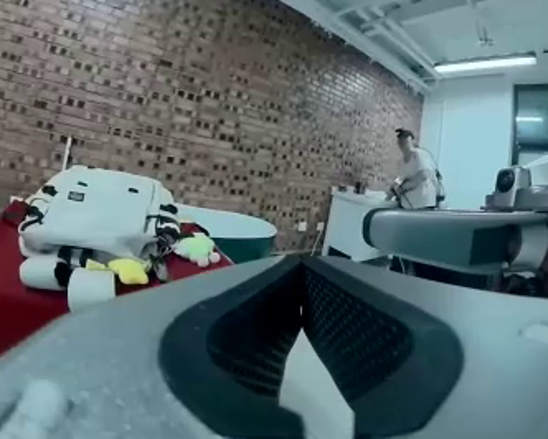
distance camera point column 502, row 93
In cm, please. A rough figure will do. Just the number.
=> 224
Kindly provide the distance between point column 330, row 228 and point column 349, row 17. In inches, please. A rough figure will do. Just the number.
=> 93
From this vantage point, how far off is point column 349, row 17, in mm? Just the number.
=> 2025
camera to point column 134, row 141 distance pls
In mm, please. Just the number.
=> 1525
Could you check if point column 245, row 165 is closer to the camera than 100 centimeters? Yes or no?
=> No.
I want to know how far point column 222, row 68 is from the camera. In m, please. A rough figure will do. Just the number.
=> 1.63
